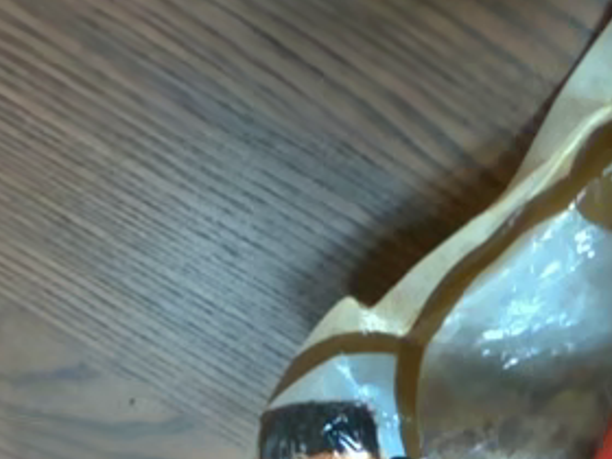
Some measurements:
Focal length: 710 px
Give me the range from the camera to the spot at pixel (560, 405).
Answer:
142 millimeters.
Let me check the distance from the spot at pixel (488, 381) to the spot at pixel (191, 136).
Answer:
84 millimeters.
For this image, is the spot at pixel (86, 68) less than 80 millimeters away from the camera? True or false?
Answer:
False.
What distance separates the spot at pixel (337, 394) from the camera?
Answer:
151 millimeters.
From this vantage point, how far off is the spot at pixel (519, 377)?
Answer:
145 millimeters.
